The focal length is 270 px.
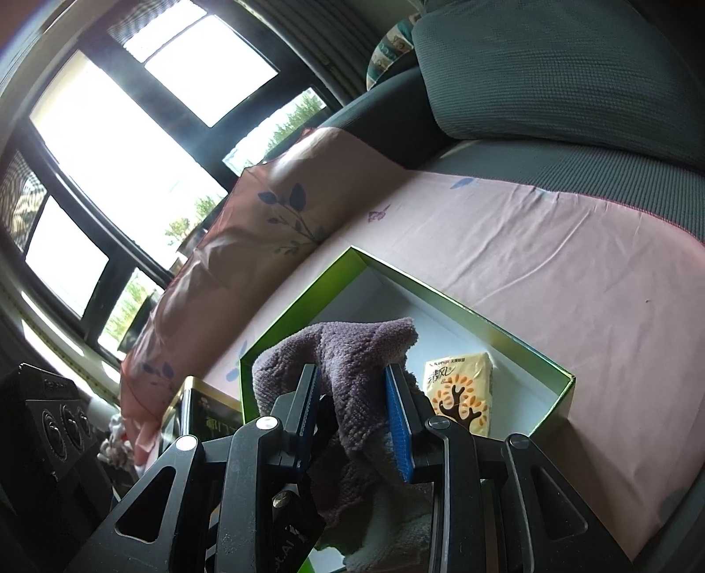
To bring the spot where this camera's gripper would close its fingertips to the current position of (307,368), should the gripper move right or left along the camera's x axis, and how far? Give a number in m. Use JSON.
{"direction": "left", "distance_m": 0.020}

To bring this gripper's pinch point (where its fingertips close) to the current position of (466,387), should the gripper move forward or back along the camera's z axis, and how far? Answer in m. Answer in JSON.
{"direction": "forward", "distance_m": 0.042}

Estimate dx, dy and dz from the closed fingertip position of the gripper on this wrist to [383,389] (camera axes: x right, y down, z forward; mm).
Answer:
(13, 0, -21)

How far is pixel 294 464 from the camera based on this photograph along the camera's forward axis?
69 millimetres

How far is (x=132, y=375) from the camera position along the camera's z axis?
24.70 inches

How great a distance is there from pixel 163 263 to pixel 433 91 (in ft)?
4.568

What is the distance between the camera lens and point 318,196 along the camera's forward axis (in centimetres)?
57.0

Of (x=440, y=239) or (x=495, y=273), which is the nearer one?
(x=495, y=273)

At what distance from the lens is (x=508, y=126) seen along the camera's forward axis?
36.7cm

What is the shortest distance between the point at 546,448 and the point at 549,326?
101 millimetres

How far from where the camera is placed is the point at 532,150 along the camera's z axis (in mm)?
342

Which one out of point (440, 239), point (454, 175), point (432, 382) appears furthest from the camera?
point (454, 175)

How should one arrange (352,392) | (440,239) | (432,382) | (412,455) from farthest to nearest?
(440,239)
(432,382)
(352,392)
(412,455)

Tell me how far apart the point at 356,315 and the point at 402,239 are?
148mm

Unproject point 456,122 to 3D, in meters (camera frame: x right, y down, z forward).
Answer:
(0.234, -0.397, 0.473)

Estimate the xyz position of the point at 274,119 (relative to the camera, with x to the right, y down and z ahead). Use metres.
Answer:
(-0.381, -0.914, 1.105)

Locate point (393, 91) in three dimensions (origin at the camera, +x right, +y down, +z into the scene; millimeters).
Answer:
(112, -547, 546)

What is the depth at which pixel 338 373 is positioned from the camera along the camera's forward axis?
0.112 m

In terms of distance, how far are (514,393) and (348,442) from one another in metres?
0.139

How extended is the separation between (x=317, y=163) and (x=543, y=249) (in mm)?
505

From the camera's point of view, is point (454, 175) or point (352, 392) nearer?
point (352, 392)

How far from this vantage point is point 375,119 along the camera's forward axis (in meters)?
0.555

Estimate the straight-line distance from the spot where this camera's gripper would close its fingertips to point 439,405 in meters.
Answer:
0.086

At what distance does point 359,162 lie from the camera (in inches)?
22.33

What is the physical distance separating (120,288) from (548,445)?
163.7 centimetres

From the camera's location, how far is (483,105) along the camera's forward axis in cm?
37.6

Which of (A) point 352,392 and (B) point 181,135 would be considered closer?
(A) point 352,392
